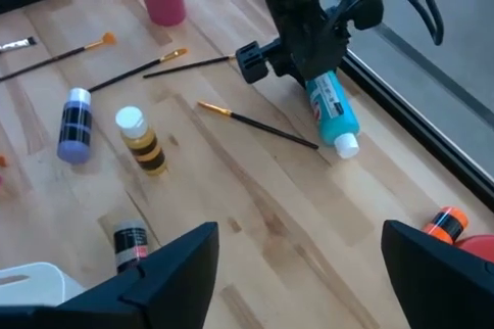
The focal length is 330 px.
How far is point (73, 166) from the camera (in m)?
0.42
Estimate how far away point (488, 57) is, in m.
1.76
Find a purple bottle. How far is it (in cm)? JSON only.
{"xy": [72, 151], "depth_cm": 39.6}
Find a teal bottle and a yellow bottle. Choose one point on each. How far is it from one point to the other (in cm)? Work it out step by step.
Teal bottle: at (330, 102), depth ≈ 42.8 cm
Yellow bottle: at (139, 136), depth ≈ 35.0 cm
Offset across the image ≈ 22.0 cm
Depth offset = 42.8 − 35.0 = 7.8 cm
Distance = √(offset across the image² + depth offset²) = √(22.0² + 7.8²) = 23.3 cm
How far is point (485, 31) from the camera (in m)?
1.85
